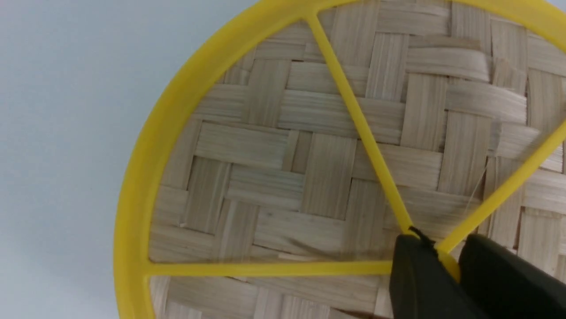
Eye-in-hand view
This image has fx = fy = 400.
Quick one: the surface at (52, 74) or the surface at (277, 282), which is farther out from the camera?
The surface at (52, 74) is farther.
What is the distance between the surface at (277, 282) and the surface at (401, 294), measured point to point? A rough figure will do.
Around 4 cm.
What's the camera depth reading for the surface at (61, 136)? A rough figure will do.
About 24 cm.
